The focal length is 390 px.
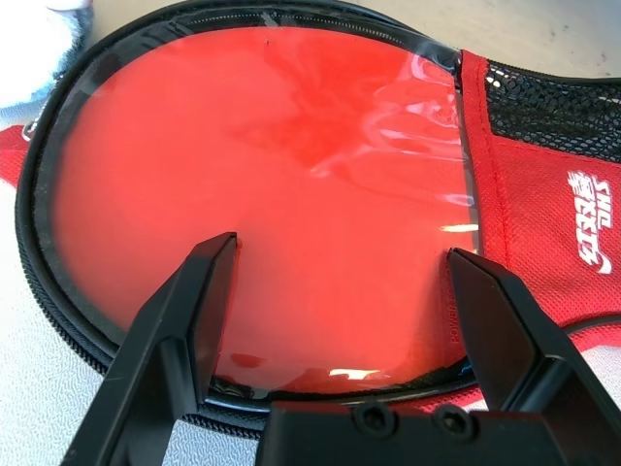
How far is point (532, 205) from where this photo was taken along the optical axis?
15.4 cm

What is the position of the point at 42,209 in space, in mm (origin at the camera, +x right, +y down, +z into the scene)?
(-85, -8, 120)

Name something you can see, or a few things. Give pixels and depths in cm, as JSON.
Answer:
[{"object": "white logo", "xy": [590, 222], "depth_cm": 15.3}]

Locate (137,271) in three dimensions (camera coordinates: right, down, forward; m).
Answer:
(-0.056, 0.012, 0.122)

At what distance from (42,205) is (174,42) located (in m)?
0.088

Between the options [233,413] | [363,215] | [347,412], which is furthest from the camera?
[363,215]

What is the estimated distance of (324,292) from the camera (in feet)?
0.431

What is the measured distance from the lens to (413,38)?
0.587 feet

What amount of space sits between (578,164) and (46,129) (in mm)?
208

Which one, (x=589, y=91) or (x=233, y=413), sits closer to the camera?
(x=233, y=413)

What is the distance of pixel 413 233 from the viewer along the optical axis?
0.144 meters

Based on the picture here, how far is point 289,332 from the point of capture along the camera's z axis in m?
0.123

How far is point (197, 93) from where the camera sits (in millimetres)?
156

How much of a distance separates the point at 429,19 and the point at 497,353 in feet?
0.639

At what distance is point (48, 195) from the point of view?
12.2 centimetres

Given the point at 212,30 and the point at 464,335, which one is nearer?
the point at 464,335

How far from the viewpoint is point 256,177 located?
0.480ft

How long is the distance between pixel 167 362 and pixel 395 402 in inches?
2.81
